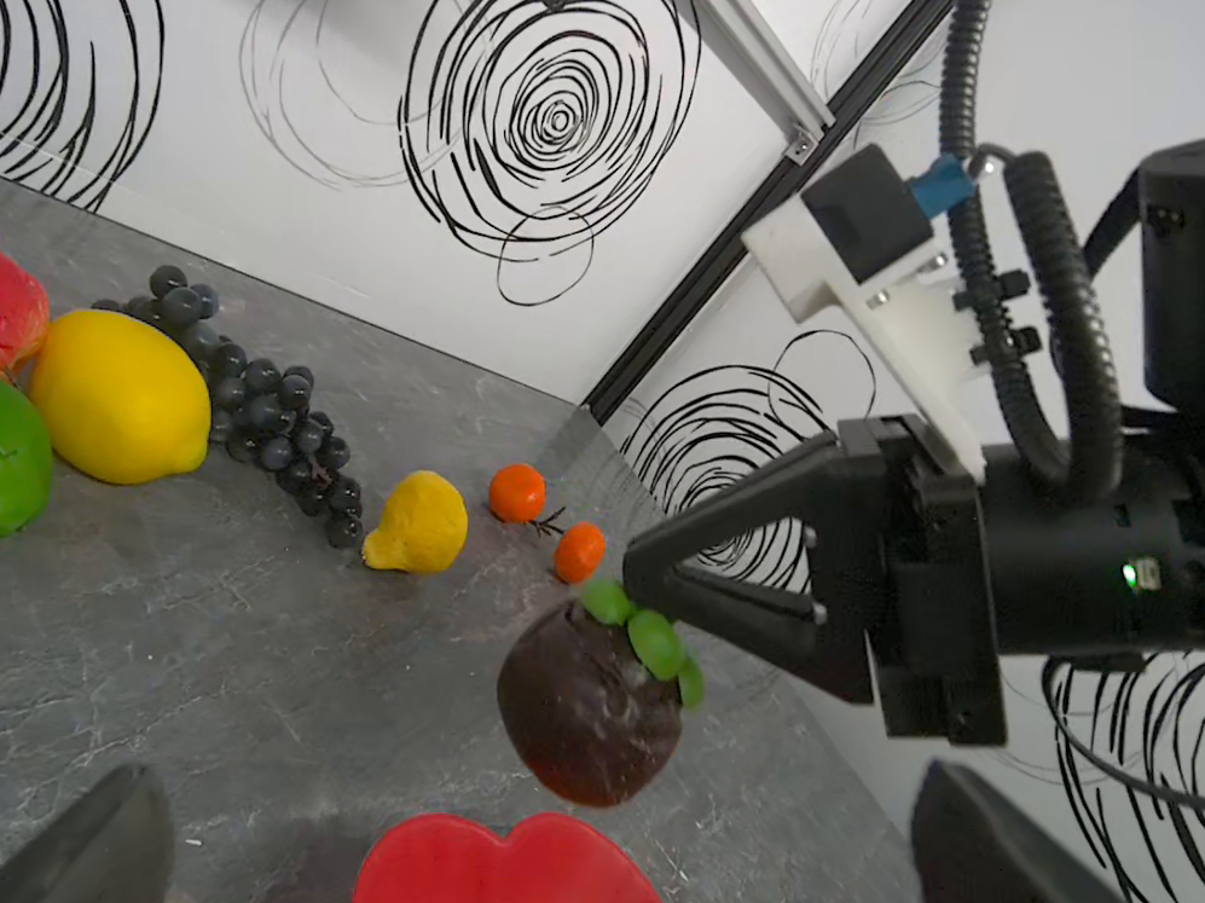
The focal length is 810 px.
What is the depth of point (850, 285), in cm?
23.4
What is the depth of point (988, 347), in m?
0.232
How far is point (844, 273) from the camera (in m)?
0.235
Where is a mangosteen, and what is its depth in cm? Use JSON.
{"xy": [585, 719], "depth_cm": 25.5}
